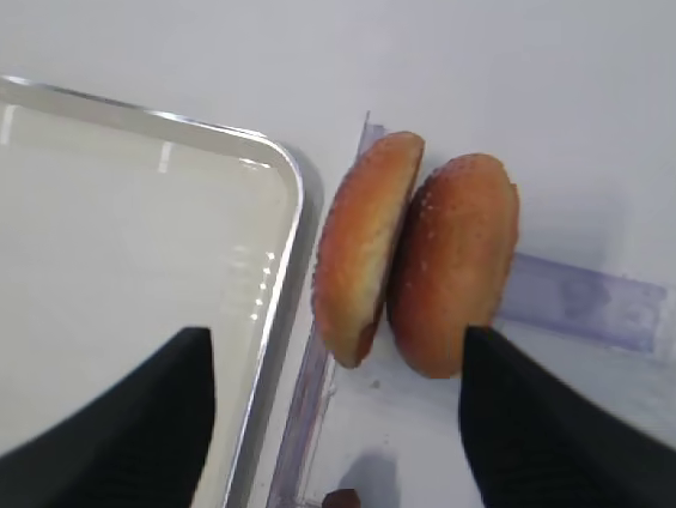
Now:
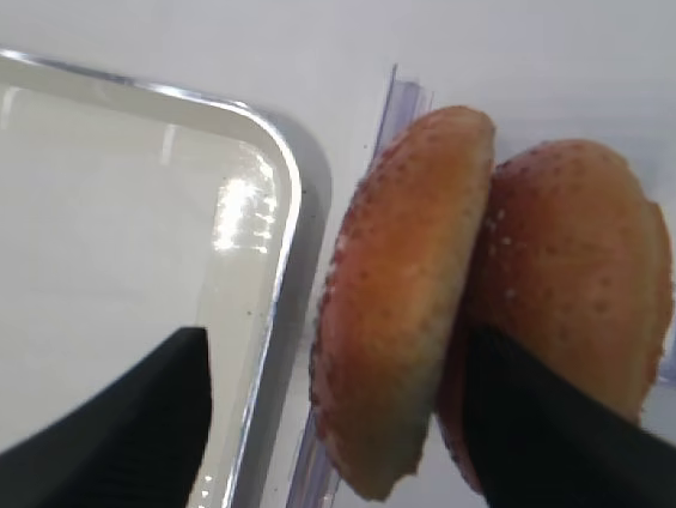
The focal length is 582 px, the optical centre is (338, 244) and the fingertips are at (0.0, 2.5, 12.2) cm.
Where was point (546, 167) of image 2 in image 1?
[455, 166]
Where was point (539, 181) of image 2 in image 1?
[450, 174]
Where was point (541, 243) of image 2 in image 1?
[447, 205]
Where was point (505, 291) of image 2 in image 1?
[428, 233]
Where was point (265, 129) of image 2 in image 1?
[276, 150]
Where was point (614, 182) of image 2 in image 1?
[491, 172]
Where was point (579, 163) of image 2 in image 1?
[474, 163]
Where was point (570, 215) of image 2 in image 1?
[465, 189]
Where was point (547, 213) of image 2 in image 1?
[453, 190]
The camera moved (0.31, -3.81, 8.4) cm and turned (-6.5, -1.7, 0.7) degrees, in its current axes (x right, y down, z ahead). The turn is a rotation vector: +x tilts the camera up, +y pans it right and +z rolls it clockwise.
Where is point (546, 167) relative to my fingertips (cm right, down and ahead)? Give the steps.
Same point in image 1: (455, 166)
Lens distortion: small
With the camera's turn undone = (455, 166) rotated by (6.5, 1.7, -0.7) degrees = (475, 95)
Parallax in y = 95 - 167 = -72 px
Pixels from centre = 95 - 244 = -149 px
Depth = (focal length * move down - pixels from centre * move ahead) / parallax = (582 * (-3.81) - (-149) * 8.4) / (-72) = (-2217.42 - (-1251.6)) / (-72) = -965.82 / (-72) = 13.4 cm
Right of the camera = (x - centre x) * depth / focal length = (546 - 338) * 13.4 / 582 = 4.8 cm
Down from the camera = (y - centre y) * depth / focal length = (167 - 244) * 13.4 / 582 = -1.8 cm
Offset = (right, down, depth) - fingertips = (4.8, -1.8, 13.4) - (0.0, 2.5, 12.2) = (4.8, -4.3, 1.2) cm
Would closing now pinch that exact spot? no
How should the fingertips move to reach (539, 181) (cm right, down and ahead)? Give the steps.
Same point in image 1: (450, 174)
Lens distortion: small
With the camera's turn undone = (450, 174) rotated by (6.5, 1.7, -0.7) degrees = (469, 104)
Parallax in y = 104 - 181 = -77 px
Pixels from centre = 104 - 244 = -140 px
Depth = (focal length * move down - pixels from centre * move ahead) / parallax = (582 * (-3.81) - (-140) * 8.4) / (-77) = (-2217.42 - (-1176)) / (-77) = -1041.42 / (-77) = 13.5 cm
Right of the camera = (x - centre x) * depth / focal length = (539 - 338) * 13.5 / 582 = 4.7 cm
Down from the camera = (y - centre y) * depth / focal length = (181 - 244) * 13.5 / 582 = -1.5 cm
Offset = (right, down, depth) - fingertips = (4.7, -1.5, 13.5) - (0.0, 2.5, 12.2) = (4.7, -4.0, 1.3) cm
Would closing now pinch that exact spot? no
